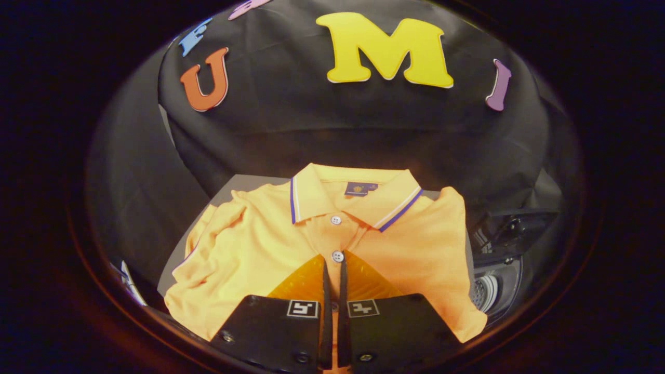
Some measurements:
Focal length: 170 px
Estimate, in the real 3D scene, the distance from the point at (222, 165) to the point at (357, 80). (in centimetres) Answer in JSON.
Answer:
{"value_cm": 68.5}
How far does the point at (421, 148) lie from the point of view of this shot, in centimetres? Answer in JSON.
Answer:
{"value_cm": 51.2}
please estimate depth for the point at (438, 108)
(in centimetres) Answer in JSON.
Answer:
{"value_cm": 39.2}
How far does the camera sit from the point at (390, 71), in centimetres? Answer in JSON.
Answer:
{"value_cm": 32.9}
Is the point at (357, 80) nearer than 80 centimeters to the camera or not? Answer in JSON.
Answer:
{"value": true}
Say whether the point at (222, 165) is located less than 100 centimeters from the camera that shot this. Answer in JSON.
Answer:
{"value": true}
